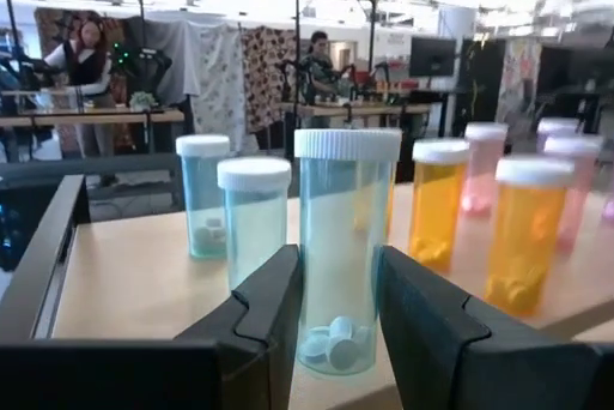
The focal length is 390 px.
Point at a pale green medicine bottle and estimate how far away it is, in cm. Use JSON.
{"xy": [340, 248], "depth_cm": 9.3}
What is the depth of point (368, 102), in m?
3.526
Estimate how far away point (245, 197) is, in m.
0.133
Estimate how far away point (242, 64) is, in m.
4.449
